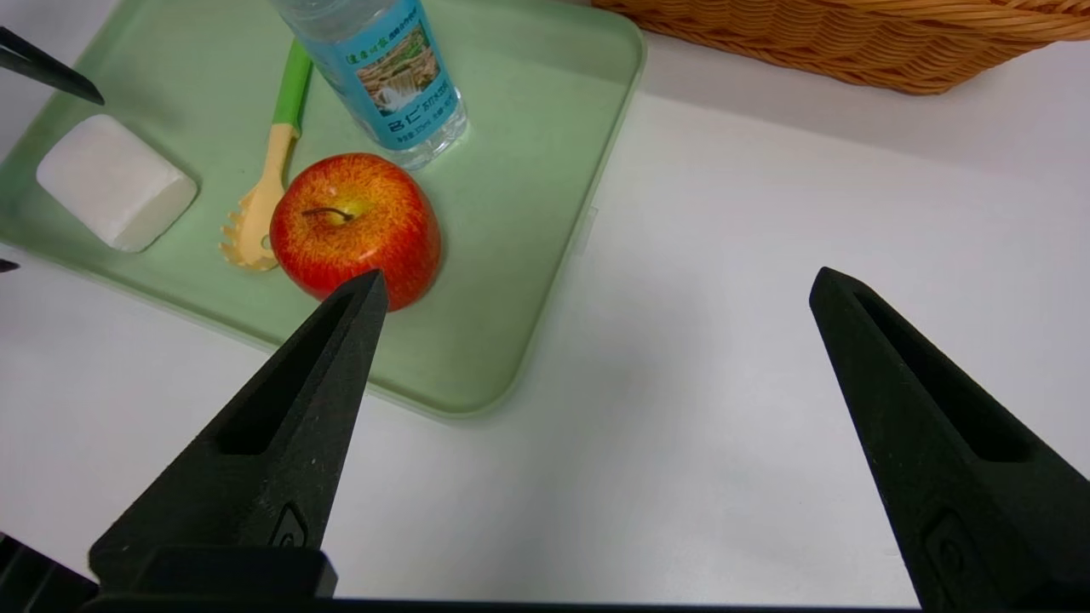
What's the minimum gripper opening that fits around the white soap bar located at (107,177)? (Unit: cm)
Approx. 5.8 cm
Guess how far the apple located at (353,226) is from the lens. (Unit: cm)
Approx. 25.3 cm
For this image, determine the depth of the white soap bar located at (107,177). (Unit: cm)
Approx. 32.8 cm
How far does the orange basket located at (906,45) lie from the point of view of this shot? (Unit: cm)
Approx. 27.4 cm
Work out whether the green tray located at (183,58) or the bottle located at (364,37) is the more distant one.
The green tray
